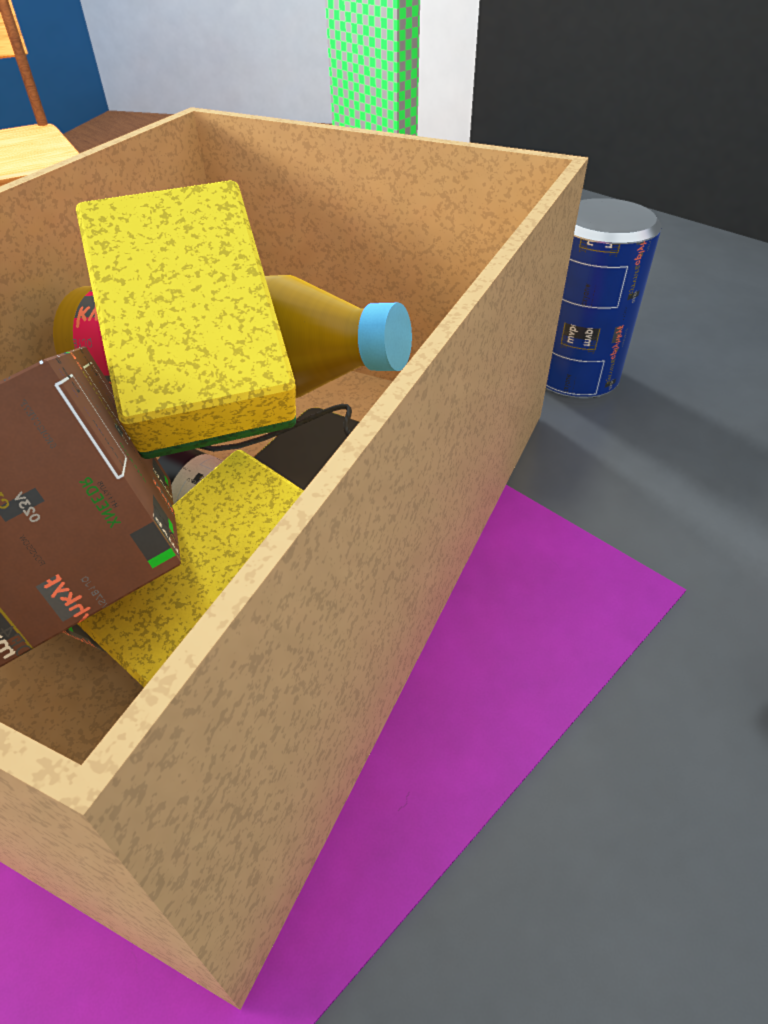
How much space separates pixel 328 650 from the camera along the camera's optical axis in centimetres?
21.0

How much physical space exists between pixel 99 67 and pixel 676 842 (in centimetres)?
446.0

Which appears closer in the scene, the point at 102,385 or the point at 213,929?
the point at 213,929

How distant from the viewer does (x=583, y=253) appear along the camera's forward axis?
16.71 inches

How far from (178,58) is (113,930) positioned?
4173 mm

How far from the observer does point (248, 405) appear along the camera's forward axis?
9.90 inches

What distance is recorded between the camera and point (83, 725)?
0.311m

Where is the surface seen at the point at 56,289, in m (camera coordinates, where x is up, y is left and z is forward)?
(0.125, 0.184, 0.381)

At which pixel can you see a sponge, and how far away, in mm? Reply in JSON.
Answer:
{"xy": [186, 318], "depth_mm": 252}

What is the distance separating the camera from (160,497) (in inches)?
10.11

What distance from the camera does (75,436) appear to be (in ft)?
0.643

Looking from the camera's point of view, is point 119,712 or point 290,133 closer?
point 119,712

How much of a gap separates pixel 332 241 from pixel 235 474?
0.787ft

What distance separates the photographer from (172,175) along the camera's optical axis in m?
0.436

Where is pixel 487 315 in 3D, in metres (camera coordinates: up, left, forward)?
(0.078, -0.041, 0.267)

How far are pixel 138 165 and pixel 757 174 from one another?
59.0 centimetres

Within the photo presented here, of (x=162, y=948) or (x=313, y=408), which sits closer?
(x=162, y=948)

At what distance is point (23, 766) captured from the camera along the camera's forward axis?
124mm
